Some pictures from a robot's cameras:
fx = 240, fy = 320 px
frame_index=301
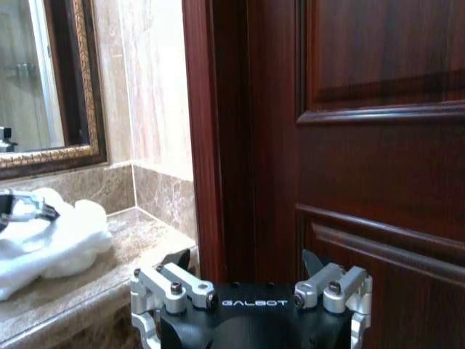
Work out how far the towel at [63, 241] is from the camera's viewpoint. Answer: 458 millimeters.
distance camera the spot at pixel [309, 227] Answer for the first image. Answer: 485 millimeters.
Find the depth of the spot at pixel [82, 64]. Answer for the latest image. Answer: 682 millimeters.
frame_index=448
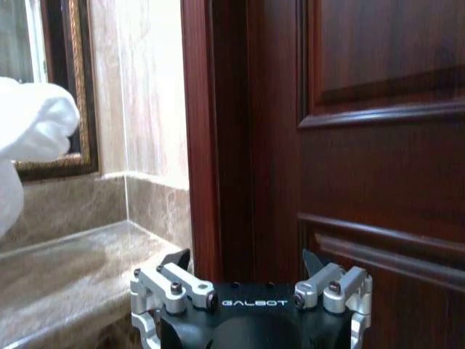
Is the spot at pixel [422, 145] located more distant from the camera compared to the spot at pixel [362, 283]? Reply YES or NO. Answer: YES.
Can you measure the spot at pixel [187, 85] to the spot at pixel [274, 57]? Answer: 183 millimeters.
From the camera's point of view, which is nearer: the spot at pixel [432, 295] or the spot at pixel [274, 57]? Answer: The spot at pixel [432, 295].
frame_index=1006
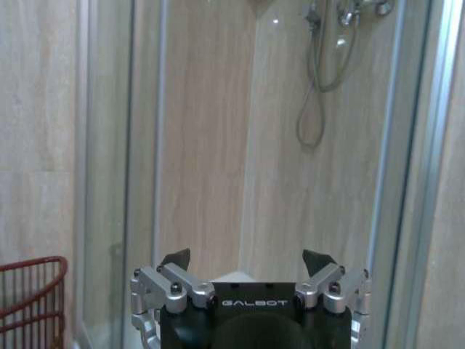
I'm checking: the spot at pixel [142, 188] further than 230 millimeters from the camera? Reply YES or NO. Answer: YES.
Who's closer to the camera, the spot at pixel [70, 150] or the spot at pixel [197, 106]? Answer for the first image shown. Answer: The spot at pixel [197, 106].
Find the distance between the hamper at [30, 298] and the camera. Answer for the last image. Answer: 600 millimeters.
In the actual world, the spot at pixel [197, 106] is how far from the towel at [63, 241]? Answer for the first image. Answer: 333 millimeters.
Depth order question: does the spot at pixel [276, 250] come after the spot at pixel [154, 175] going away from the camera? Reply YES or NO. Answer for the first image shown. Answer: NO.
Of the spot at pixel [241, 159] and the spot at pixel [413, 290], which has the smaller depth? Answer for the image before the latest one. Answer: The spot at pixel [413, 290].
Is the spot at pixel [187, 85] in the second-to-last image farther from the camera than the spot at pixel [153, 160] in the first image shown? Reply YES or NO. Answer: NO.
